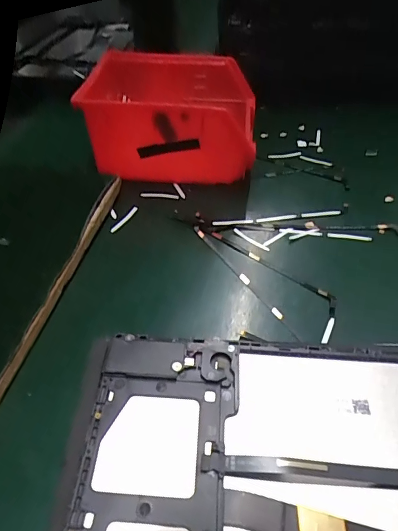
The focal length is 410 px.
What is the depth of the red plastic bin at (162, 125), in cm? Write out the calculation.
Opposite edges: (71, 103), (255, 103)
Physical size ~ 16.5 cm
Apparent size = 255 - 71 = 184 px
Depth = focal length * physical size / apparent size = 410 * 16.5 / 184 = 36.8 cm
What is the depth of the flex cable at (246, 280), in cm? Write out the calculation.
Opposite edges: (193, 229), (336, 307)
Physical size ~ 11.4 cm
Apparent size = sqrt((336 - 193)**2 + (307 - 229)**2) = 163 px
Depth = focal length * physical size / apparent size = 410 * 11.4 / 163 = 28.7 cm
